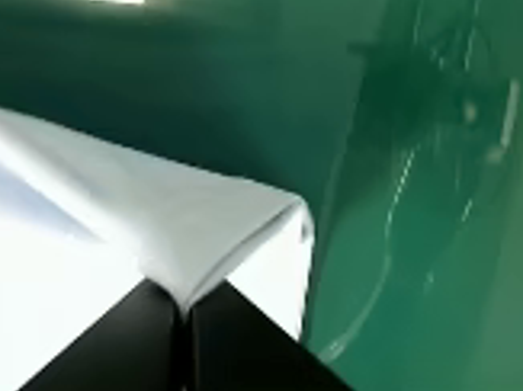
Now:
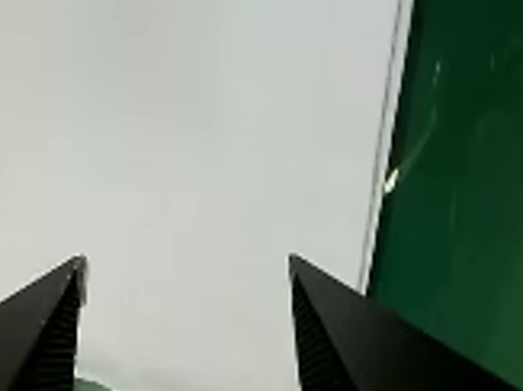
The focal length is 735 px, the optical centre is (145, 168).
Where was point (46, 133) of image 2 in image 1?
out of view
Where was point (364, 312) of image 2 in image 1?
on the gripper
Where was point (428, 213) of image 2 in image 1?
out of view
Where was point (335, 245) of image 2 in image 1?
out of view
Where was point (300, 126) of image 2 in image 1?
out of view
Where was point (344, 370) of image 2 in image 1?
on the gripper
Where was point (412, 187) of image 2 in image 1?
out of view
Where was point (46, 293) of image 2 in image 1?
on the gripper
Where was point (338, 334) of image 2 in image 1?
on the gripper
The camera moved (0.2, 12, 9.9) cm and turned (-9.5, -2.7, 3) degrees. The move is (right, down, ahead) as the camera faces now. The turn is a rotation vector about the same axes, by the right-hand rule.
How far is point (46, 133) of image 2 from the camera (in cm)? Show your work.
In image 1: out of view, so can't triangulate
Depth: about 30.3 cm
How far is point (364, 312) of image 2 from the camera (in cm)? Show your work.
In image 1: it moves with the camera, so can't triangulate
Depth: about 13.1 cm
